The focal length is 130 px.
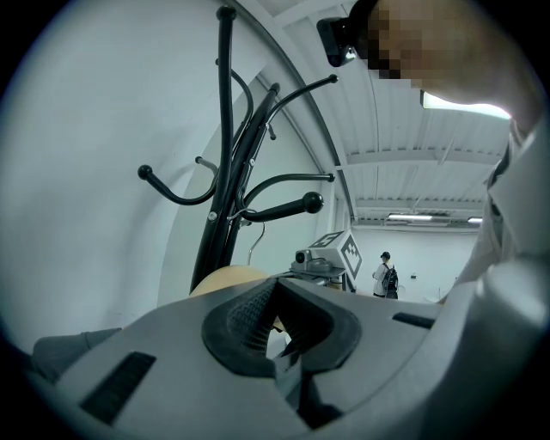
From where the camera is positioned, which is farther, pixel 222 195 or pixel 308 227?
pixel 308 227

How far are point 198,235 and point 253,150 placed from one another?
0.49m

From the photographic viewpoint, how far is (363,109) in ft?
3.32

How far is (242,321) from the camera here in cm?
6.5

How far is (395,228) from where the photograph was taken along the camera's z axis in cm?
306.9

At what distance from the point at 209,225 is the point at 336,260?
176 mm

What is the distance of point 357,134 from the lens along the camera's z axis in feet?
4.45

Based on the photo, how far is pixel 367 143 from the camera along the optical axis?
1434 mm

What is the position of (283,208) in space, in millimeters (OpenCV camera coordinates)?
(8, -11, 135)

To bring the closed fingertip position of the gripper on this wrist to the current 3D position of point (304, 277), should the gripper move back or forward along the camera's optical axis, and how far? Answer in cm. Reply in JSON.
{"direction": "forward", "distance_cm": 7.6}

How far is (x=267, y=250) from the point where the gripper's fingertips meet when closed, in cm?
84.1

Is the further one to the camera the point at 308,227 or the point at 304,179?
the point at 308,227

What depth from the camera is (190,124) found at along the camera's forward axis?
322 millimetres

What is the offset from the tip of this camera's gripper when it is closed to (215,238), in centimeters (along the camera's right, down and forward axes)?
(-8.7, -2.7, 5.0)

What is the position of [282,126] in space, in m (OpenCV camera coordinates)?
(0.057, -0.815, 1.008)

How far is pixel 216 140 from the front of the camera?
560mm

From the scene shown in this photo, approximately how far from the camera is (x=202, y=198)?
0.569 ft

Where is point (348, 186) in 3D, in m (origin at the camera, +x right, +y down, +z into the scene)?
(1.386, -0.606, 2.254)

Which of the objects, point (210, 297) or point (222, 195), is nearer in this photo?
point (210, 297)

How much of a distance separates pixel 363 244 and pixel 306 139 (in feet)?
12.25

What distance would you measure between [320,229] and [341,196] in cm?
127.3

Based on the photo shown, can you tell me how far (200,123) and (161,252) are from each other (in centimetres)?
43.5

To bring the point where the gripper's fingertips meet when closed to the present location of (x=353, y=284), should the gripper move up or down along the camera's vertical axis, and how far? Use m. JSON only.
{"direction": "down", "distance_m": 0.036}

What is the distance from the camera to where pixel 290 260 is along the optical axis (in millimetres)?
1192

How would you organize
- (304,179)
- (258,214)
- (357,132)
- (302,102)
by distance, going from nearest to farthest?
(258,214)
(304,179)
(302,102)
(357,132)

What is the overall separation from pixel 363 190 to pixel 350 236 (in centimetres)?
302.0

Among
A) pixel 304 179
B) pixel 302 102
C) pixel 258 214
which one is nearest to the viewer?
pixel 258 214
